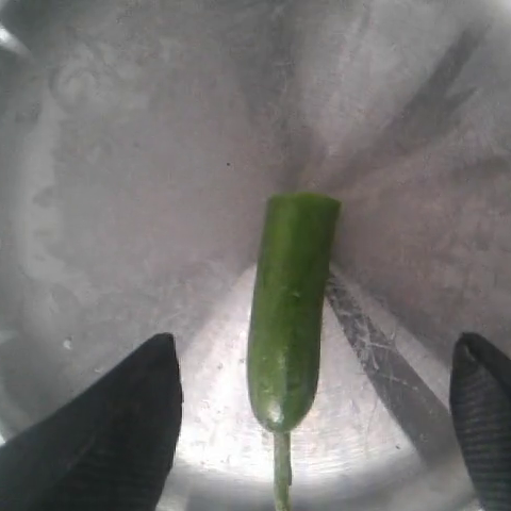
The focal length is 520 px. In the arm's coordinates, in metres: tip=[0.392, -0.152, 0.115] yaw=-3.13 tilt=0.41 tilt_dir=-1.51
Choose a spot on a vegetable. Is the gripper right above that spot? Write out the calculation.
Vegetable: pixel (284, 340)
Spot straight below the gripper: (318, 329)
Error right in the picture ≈ -0.011 m
Error up in the picture ≈ -0.003 m
Picture right, in the arm's axes = (cos(yaw), sin(yaw)) = (cos(-3.13), sin(-3.13)) = (-1.000, -0.012)
Picture up, in the arm's axes = (-sin(yaw), cos(yaw)) = (0.012, -1.000)
Move = error right × picture right + error up × picture up = -0.011 × (-1.000, -0.012) + (-0.003) × (0.012, -1.000) = (0.011, 0.003) m
Goal = tip + move = (0.392, -0.152) + (0.011, 0.003) = (0.403, -0.149) m
Length of the move = √(0.011² + 0.003²) = 0.011 m
Lined up (within 0.02 m)? 0.011 < 0.02, so yes
